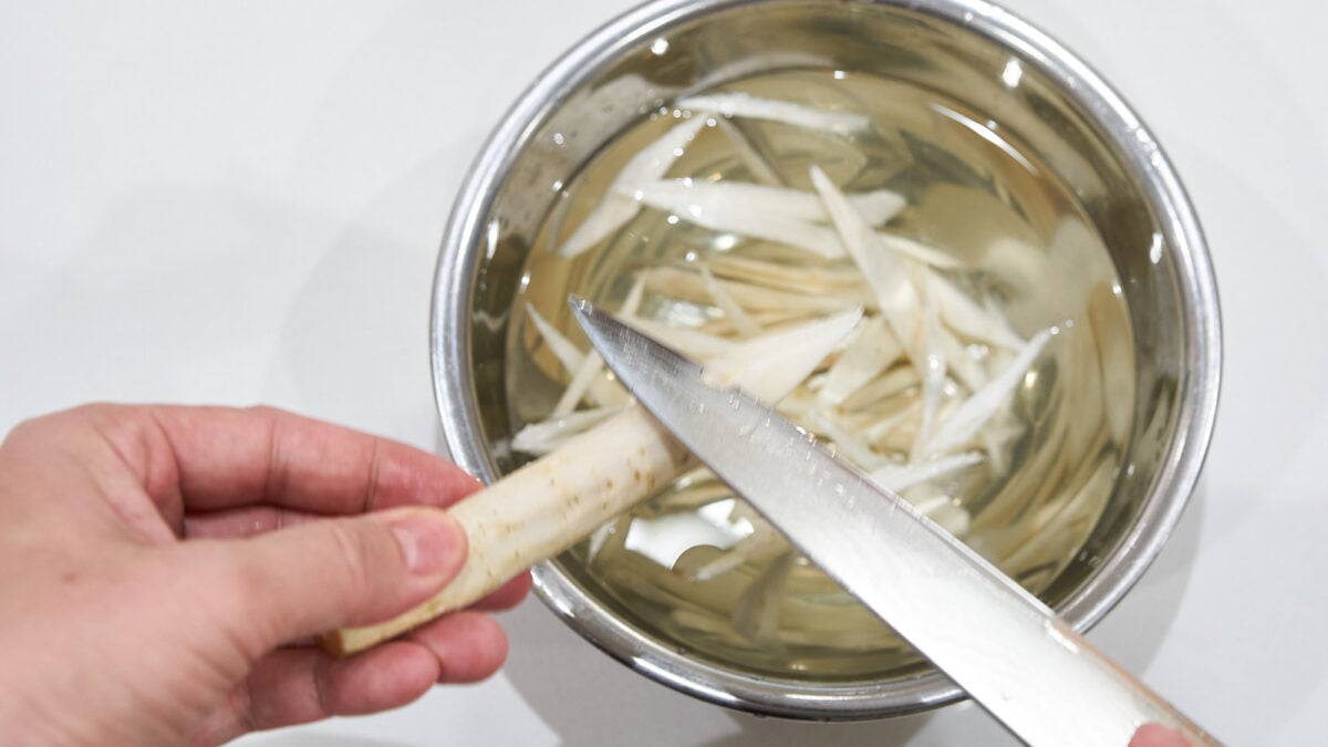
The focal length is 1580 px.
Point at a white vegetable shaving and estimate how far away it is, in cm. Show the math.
Pixel: (631, 176)
Endpoints: (567, 256), (696, 117)
Apparent span = sqrt((696 - 567)^2 + (256 - 117)^2) = 190 px
Physical span: about 5.0 cm
Depth = focal length * physical span / apparent span = 1580 * 5.0 / 190 = 41.6 cm
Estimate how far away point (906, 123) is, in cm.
41.7
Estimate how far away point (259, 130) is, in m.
0.464
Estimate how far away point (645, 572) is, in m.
0.390
